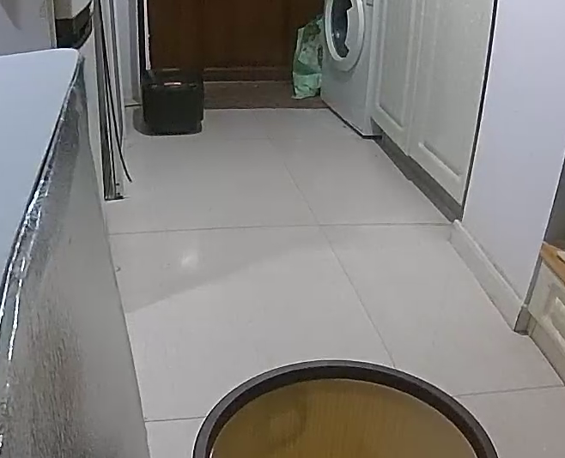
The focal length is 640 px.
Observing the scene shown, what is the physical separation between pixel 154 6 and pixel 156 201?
1.43m

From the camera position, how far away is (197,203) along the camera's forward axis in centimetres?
208.1

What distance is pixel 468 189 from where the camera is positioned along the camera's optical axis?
186.5 centimetres

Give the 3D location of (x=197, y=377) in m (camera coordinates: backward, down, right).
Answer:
(-1.325, 0.315, -0.178)

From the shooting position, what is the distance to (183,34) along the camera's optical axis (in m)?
3.16

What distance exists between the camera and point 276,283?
168.2 centimetres

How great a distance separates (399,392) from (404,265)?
126.7 cm

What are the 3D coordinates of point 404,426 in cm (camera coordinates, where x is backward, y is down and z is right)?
(-58.2, 18.3, 11.9)

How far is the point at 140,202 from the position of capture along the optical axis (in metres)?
2.06

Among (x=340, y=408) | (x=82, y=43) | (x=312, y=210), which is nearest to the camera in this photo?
(x=340, y=408)

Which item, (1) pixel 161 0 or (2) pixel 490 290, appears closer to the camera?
(2) pixel 490 290

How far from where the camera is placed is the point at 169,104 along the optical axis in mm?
2636

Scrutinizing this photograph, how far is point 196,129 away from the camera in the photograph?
8.877ft

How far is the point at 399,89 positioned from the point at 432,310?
1065 millimetres

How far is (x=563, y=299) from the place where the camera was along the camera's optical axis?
1.39m

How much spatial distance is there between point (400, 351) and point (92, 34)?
3.471 feet

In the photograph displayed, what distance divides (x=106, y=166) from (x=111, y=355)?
5.024 ft

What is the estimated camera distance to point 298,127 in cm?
283.8

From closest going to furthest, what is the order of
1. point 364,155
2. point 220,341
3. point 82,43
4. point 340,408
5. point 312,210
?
point 340,408 → point 82,43 → point 220,341 → point 312,210 → point 364,155

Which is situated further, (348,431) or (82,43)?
(82,43)

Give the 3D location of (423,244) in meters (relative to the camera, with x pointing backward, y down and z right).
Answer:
(-1.949, 0.035, 0.433)

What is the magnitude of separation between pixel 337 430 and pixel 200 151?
2004 millimetres

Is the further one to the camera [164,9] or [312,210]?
[164,9]
